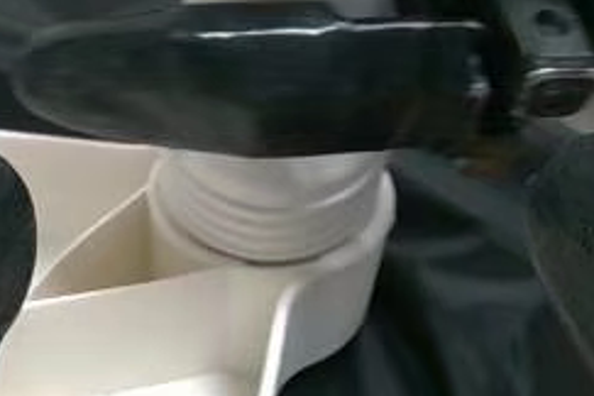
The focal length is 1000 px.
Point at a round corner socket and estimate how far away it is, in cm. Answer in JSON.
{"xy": [262, 253], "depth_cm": 20.3}
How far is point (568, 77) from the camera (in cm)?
14.4
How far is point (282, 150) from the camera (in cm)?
15.6
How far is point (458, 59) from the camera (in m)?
0.152
